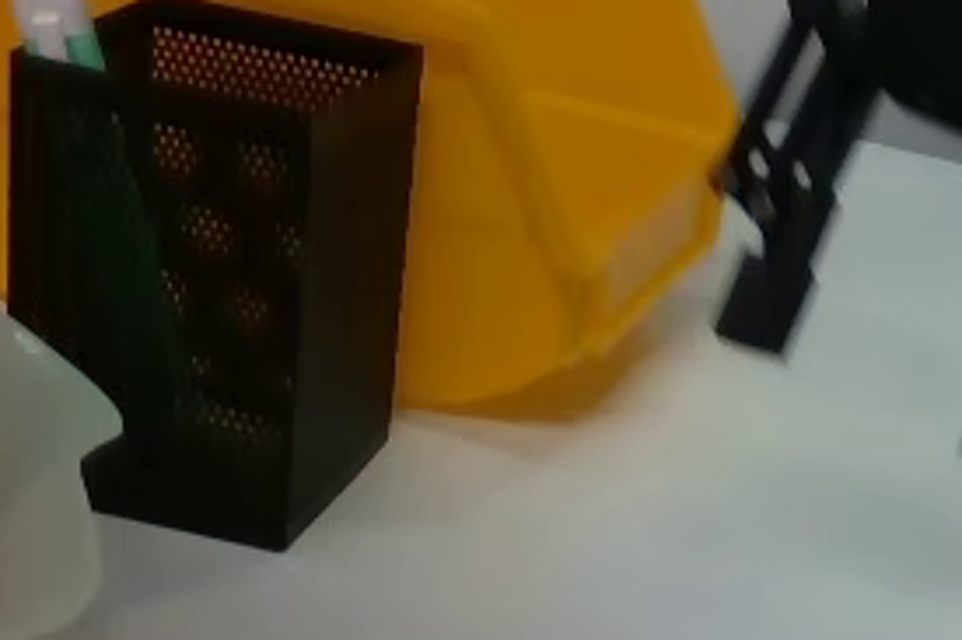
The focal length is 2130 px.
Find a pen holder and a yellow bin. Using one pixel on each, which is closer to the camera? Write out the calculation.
Pen holder: pixel (211, 187), depth ≈ 47.1 cm
Yellow bin: pixel (582, 134), depth ≈ 66.0 cm
Comparison: 47.1 < 66.0
Answer: pen holder
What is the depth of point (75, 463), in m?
0.408
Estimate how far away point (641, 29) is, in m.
0.646
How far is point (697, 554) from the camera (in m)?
0.533
